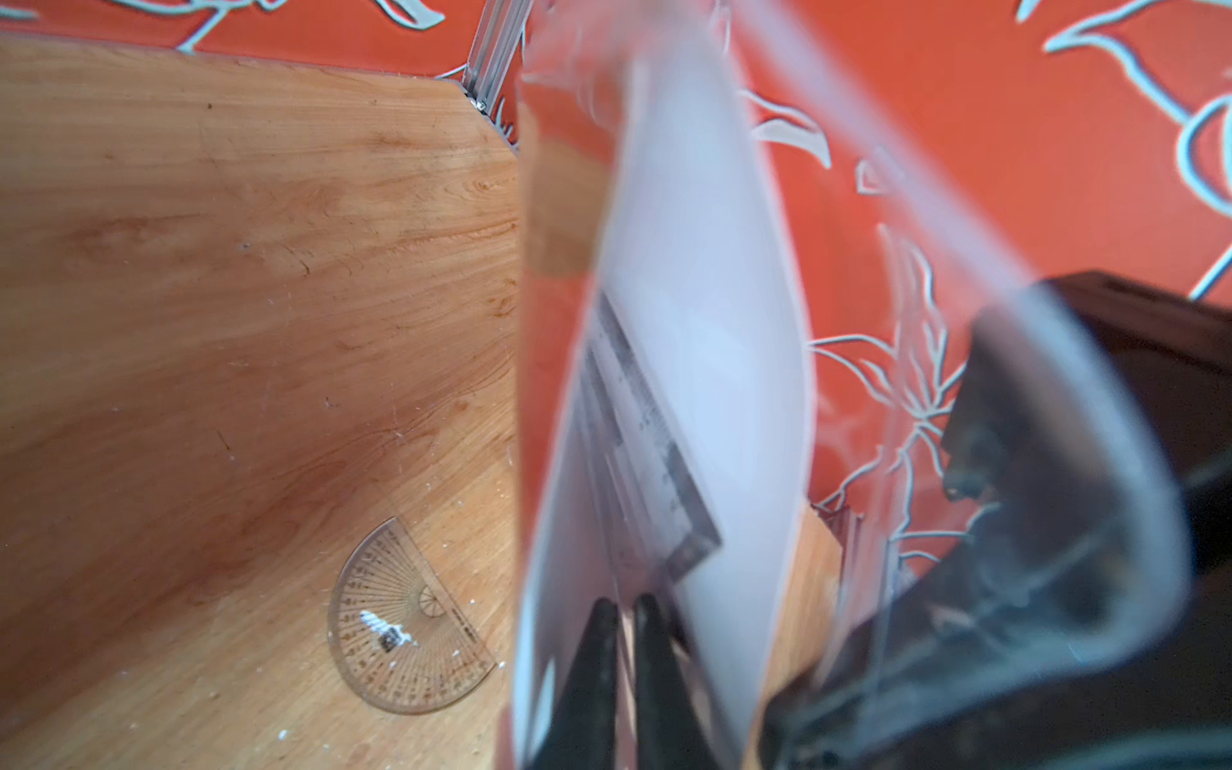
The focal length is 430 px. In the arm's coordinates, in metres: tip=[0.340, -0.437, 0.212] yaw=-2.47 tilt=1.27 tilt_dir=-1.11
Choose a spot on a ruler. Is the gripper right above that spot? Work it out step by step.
Ruler: pixel (412, 656)
Spot straight below the gripper: (410, 716)
Offset right in the picture ≈ -0.007 m
Offset up in the picture ≈ 0.023 m
Picture right, in the arm's axes = (cos(yaw), sin(yaw)) = (cos(-2.47), sin(-2.47)) = (-0.783, -0.622)
Picture up, in the arm's axes = (-sin(yaw), cos(yaw)) = (0.622, -0.783)
Move = offset right × picture right + offset up × picture up = -0.007 × (-0.783, -0.622) + 0.023 × (0.622, -0.783) = (0.020, -0.014) m
Goal = tip + move = (0.340, -0.437) + (0.020, -0.014) = (0.360, -0.451) m
Distance to move = √(0.020² + (-0.014)²) = 0.024 m
Lined up (within 0.02 m)? 0.024 ≥ 0.02, so no
